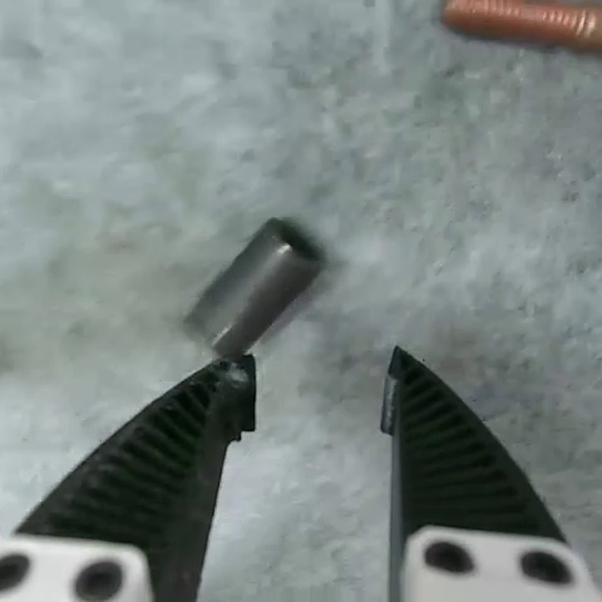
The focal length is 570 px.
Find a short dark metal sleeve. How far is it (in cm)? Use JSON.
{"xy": [255, 286], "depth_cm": 14.9}
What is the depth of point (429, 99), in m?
0.13
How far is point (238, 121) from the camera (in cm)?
13.1
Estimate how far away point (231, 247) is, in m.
0.15
